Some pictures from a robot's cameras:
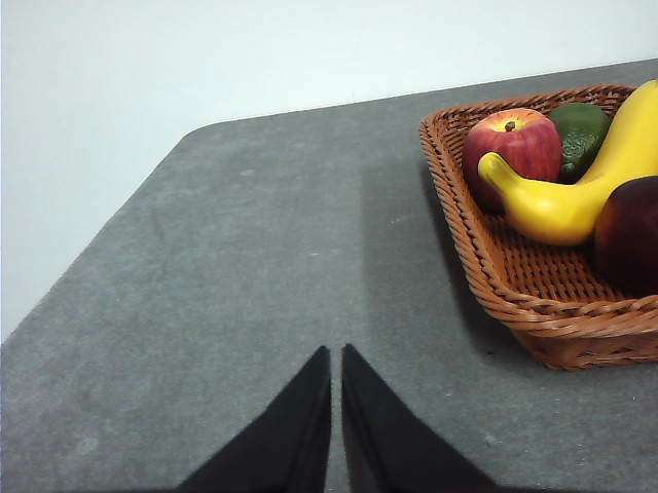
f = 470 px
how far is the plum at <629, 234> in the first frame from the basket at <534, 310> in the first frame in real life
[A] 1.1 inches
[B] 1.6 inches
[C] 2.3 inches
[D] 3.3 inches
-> [D]
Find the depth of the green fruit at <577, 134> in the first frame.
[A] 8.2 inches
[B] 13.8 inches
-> [B]
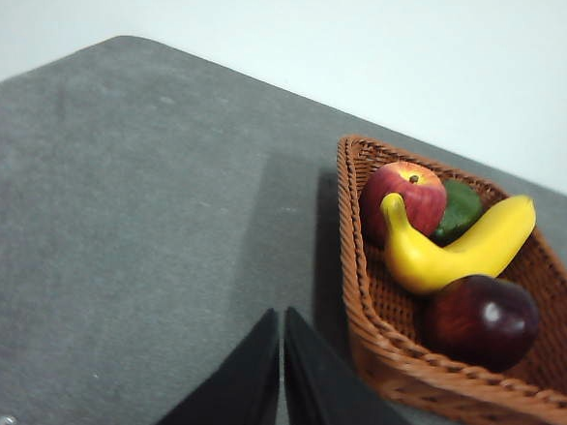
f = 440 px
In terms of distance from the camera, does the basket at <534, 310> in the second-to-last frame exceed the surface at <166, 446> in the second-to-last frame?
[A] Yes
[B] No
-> [B]
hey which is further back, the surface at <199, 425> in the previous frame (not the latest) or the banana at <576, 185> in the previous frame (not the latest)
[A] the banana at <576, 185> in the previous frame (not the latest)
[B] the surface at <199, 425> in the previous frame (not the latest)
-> [A]
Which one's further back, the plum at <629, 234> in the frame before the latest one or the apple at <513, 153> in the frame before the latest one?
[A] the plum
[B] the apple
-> [B]
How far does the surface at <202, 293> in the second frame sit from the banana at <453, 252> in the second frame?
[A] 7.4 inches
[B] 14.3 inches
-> [A]
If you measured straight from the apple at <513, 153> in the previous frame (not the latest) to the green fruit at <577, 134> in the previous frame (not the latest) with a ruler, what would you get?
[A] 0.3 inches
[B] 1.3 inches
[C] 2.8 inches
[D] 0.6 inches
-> [C]
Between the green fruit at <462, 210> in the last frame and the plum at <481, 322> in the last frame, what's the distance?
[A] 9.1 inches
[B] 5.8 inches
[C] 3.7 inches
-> [B]
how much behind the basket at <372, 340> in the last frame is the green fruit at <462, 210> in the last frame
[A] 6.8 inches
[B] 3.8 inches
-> [A]
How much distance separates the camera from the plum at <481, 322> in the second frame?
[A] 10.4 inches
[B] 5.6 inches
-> [A]
